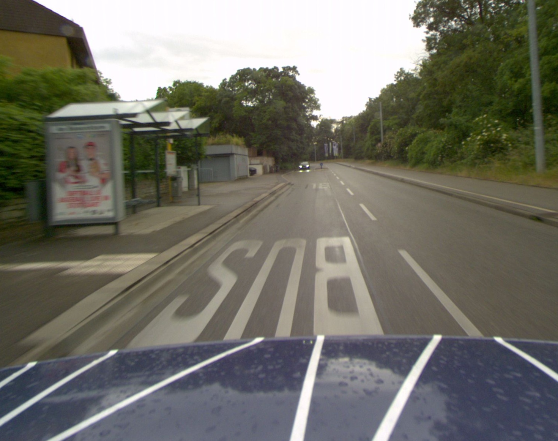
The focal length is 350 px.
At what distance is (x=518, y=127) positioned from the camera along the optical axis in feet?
62.2

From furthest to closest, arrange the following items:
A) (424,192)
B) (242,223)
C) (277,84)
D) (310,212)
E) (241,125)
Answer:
1. (241,125)
2. (277,84)
3. (424,192)
4. (310,212)
5. (242,223)

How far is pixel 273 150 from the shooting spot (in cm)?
5623

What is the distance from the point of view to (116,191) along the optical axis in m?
7.25

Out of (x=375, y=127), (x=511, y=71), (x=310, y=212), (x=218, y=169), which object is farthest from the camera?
(x=375, y=127)

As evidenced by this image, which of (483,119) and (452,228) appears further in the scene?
(483,119)

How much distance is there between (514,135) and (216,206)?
48.6 ft

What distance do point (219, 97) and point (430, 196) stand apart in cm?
4942

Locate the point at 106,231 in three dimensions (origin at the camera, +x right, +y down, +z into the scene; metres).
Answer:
(-3.31, 0.15, 7.38)

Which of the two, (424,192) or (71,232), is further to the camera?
(424,192)

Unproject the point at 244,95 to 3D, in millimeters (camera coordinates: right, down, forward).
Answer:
(-4970, -18721, 50419)

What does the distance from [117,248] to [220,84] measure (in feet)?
181

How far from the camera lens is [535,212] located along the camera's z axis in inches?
314

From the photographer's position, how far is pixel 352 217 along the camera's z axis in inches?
382

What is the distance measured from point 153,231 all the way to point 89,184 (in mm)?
1680

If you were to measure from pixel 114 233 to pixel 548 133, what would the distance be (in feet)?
59.3

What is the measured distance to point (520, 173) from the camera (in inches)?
524

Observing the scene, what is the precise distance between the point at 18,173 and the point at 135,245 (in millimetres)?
4224

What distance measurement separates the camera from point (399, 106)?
1902 inches

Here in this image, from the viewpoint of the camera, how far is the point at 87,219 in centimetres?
732

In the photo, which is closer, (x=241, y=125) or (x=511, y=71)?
(x=511, y=71)

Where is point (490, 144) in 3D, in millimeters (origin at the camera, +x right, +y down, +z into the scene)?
(10881, -3827, 16167)

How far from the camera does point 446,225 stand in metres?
7.87
